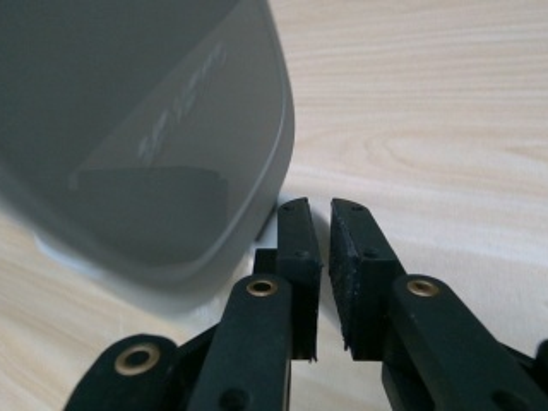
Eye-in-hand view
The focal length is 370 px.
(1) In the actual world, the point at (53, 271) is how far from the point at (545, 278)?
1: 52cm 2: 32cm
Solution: 2
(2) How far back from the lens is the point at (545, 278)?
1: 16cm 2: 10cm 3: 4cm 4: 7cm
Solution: 1
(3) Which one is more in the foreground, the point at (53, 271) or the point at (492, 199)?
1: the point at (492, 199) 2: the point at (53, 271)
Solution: 1
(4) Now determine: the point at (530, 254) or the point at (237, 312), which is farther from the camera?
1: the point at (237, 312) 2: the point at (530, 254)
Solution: 2
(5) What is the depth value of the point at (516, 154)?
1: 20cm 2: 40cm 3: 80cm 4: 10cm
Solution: 1
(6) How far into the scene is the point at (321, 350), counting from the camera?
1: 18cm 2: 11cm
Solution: 1
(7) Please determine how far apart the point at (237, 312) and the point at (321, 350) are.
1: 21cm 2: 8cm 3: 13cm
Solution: 3
